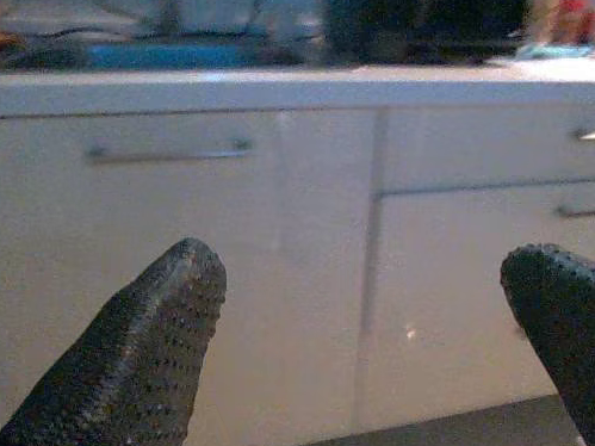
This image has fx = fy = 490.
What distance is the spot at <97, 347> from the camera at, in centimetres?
6.8
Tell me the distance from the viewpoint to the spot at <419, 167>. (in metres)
0.660
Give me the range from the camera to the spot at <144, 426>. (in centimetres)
6.8
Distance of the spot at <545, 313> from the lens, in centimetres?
8.6
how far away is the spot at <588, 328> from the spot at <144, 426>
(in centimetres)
6.9
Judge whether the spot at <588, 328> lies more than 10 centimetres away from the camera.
nope
